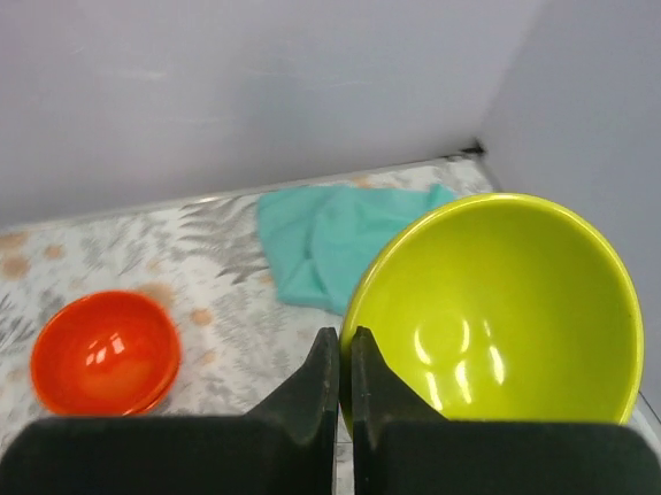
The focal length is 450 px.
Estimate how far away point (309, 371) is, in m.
0.103
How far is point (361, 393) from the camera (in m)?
0.091
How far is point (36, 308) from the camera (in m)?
0.439
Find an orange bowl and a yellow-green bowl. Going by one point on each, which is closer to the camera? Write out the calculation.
Orange bowl: pixel (105, 358), depth: about 39.0 cm
Yellow-green bowl: pixel (498, 304), depth: about 18.6 cm
Compare the depths: 18.6 < 39.0
Answer: yellow-green bowl
